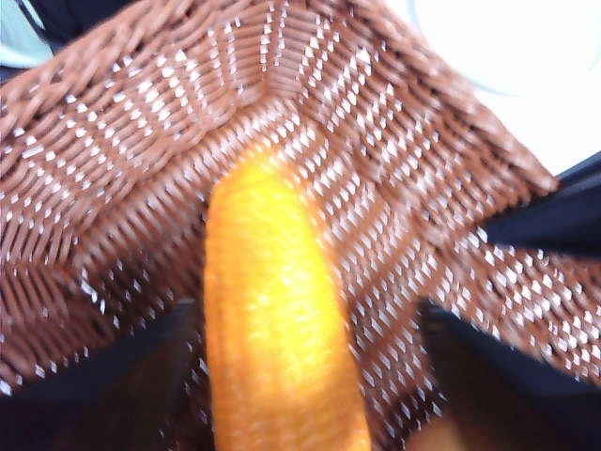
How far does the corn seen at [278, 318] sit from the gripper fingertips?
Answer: The corn seen at [278, 318] is 0.010 m away.
